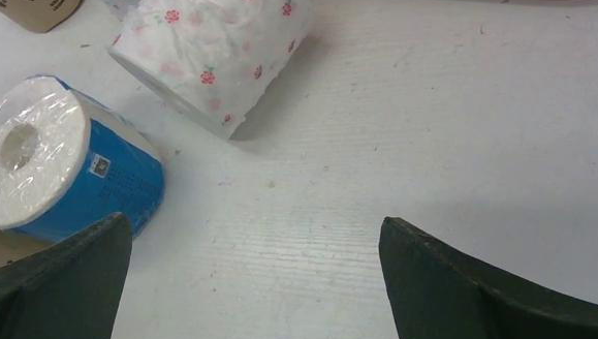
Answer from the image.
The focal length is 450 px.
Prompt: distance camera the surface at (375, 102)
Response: about 0.343 m

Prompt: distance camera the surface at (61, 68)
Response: about 0.455 m

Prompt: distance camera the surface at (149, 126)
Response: about 0.397 m

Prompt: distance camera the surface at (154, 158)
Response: about 0.360 m

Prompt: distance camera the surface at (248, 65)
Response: about 0.305 m

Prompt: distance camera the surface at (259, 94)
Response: about 0.332 m

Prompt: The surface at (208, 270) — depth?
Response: about 0.335 m

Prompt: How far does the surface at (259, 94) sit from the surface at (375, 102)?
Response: about 0.087 m

